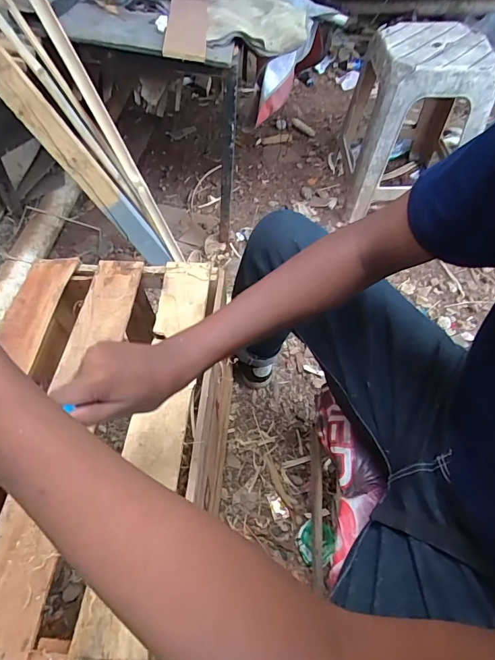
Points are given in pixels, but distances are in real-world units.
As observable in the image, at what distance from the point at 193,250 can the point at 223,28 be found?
1.915ft

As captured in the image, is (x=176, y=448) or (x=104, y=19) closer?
(x=176, y=448)

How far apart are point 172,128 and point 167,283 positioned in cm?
117.6

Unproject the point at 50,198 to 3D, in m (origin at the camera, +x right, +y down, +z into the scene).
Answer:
(-0.624, -0.415, 1.280)

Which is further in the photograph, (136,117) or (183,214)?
(136,117)

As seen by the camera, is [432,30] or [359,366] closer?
[359,366]

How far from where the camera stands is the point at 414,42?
110.7 cm

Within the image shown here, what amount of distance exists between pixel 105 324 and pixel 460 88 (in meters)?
1.075

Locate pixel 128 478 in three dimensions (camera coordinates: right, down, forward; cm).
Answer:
(-6.1, 7.6, 21.1)

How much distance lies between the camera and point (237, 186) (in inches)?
57.96

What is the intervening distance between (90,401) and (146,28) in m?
0.914

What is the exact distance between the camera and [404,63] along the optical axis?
1039 mm

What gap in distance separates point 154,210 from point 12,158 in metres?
0.592

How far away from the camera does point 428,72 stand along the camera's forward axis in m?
1.030

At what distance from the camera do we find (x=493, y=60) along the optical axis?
1057mm

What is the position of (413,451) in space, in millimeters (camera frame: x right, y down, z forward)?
(214, 157, 532)

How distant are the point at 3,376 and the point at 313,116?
6.241 ft

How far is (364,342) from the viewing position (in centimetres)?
57.8

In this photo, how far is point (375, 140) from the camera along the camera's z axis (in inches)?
46.01

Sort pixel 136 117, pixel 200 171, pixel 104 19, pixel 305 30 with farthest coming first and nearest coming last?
pixel 136 117 > pixel 200 171 > pixel 305 30 > pixel 104 19

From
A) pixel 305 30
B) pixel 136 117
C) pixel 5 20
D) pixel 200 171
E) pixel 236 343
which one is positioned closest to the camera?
pixel 236 343

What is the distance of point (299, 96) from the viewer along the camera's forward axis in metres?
1.817

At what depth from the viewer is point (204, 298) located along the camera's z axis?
71.6 centimetres
